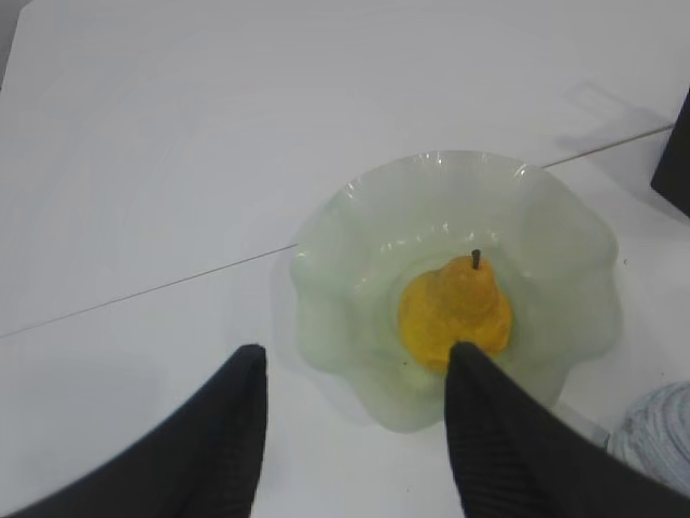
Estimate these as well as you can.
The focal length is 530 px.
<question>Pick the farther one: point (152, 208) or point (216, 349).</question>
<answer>point (152, 208)</answer>
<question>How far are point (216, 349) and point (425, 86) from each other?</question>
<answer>33.6 cm</answer>
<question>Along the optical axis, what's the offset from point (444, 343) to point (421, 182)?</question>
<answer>9.2 cm</answer>
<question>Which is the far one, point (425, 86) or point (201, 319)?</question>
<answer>point (425, 86)</answer>
